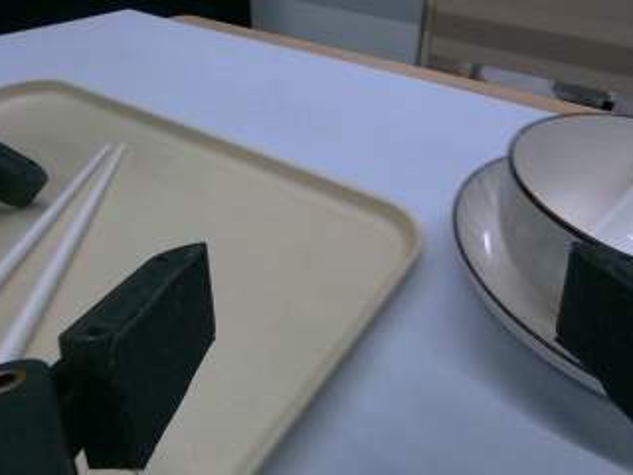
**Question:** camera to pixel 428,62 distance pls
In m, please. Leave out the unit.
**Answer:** 1.401

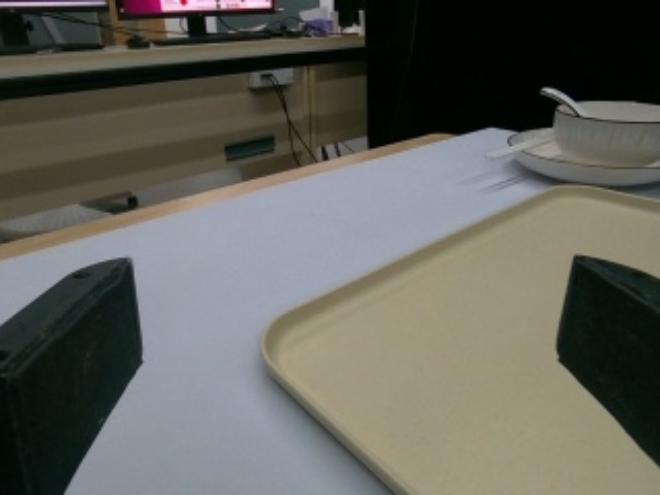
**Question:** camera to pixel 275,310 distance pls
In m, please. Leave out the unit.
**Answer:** 0.285

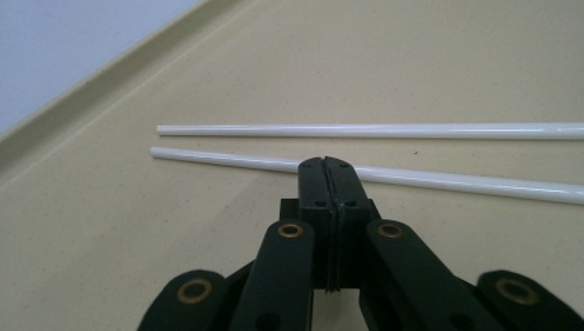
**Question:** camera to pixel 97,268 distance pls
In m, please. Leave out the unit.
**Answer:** 0.105

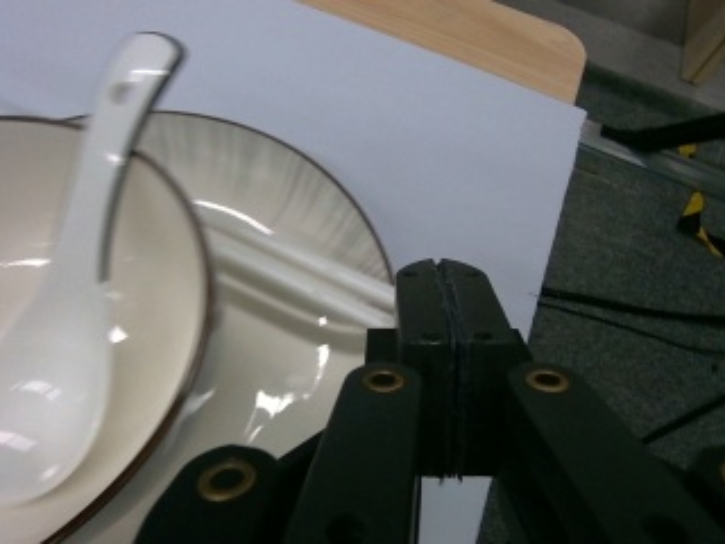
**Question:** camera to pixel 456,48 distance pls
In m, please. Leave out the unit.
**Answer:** 0.305

